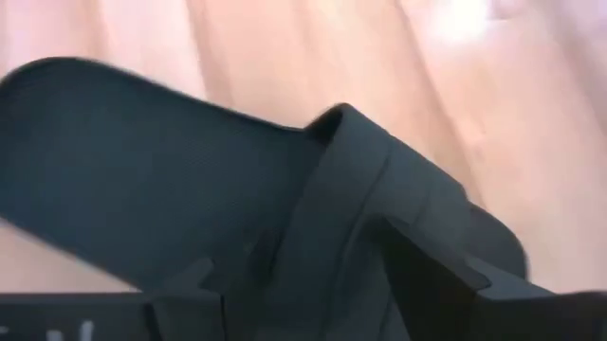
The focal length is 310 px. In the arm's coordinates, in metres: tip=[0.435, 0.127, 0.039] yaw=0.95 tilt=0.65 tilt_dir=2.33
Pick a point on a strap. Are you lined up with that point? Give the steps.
Strap: at (331, 189)
Going straight down, the gripper lands at: (331, 225)
Error right in the image ≈ 0.001 m
Error up in the image ≈ 0.013 m
Image right, in the arm's axes = (cos(yaw), sin(yaw)) = (cos(0.95), sin(0.95)) = (0.582, 0.813)
Image up, in the arm's axes = (-sin(yaw), cos(yaw)) = (-0.813, 0.582)
Move = error right × image right + error up × image up = 0.001 × (0.582, 0.813) + 0.013 × (-0.813, 0.582) = (-0.010, 0.008) m
New position = tip + move = (0.435, 0.127) + (-0.010, 0.008) = (0.425, 0.135) m
Length of the move = √((-0.010)² + 0.008²) = 0.013 m
Lined up (within 0.02 m)? 0.013 < 0.02, so yes
